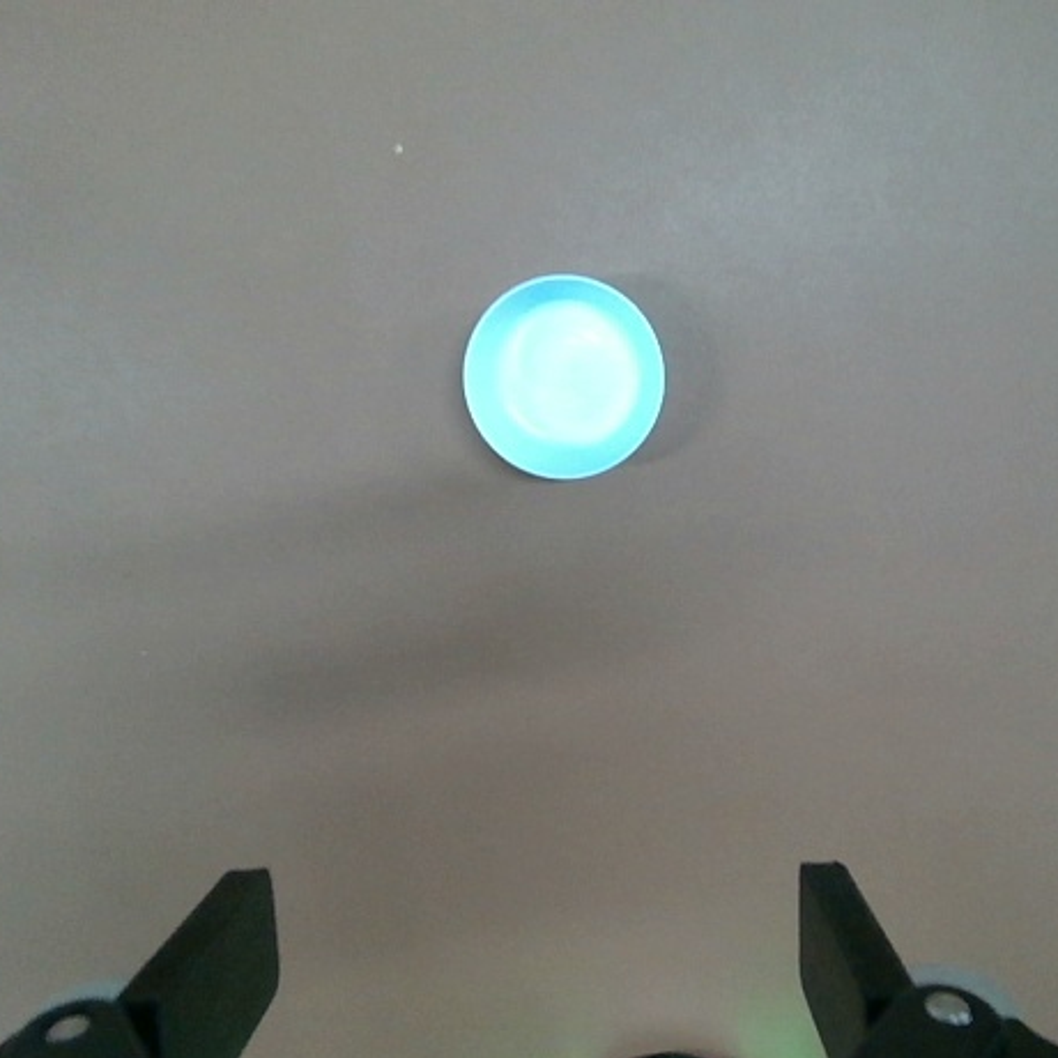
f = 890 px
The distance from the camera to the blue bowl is 57.0 cm.
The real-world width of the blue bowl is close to 12.5 cm.
